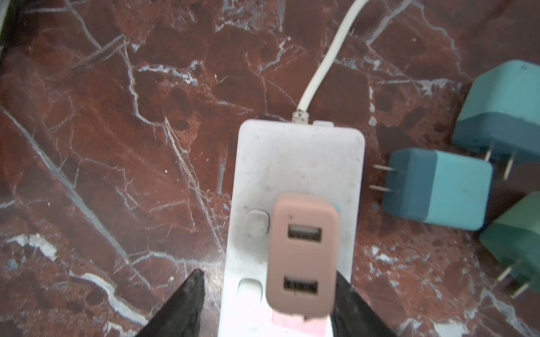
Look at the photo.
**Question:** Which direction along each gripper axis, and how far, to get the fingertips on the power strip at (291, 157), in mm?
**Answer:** You'd move 16 mm right, 41 mm up and 47 mm forward.

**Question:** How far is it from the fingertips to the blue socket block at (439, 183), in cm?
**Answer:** Around 11.3 cm, I'd say.

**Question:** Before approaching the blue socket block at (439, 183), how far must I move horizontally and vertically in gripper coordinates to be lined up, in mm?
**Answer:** Shift 103 mm right and 31 mm up.

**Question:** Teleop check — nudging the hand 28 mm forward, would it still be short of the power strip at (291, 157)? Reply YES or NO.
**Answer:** YES

